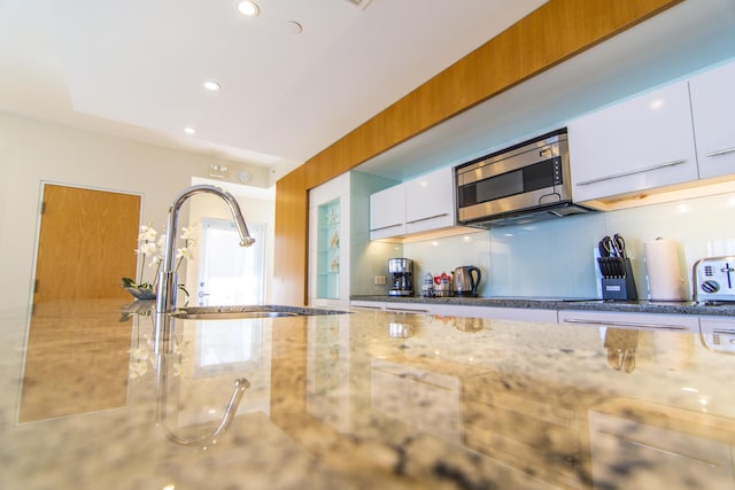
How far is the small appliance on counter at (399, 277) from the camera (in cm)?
293.6
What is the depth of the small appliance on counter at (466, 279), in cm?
248.4
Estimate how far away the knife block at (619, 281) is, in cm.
171.7
